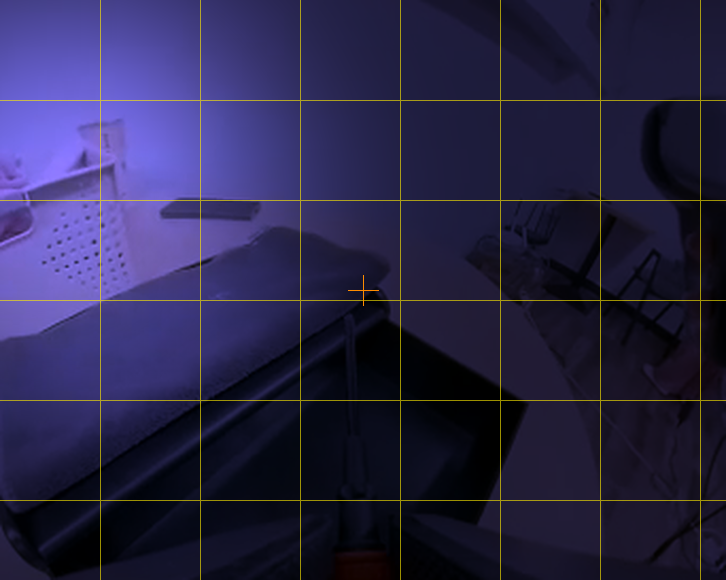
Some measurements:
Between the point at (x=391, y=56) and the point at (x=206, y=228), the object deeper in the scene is the point at (x=391, y=56).
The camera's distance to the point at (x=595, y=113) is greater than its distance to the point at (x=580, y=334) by 0.285 m.
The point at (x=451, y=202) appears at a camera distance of 1.482 m.
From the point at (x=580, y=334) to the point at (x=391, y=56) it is 1.648 m.
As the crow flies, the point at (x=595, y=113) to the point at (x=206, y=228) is 2.628 m.
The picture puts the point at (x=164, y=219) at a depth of 0.481 m.
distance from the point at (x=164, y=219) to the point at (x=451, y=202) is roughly 1.271 m
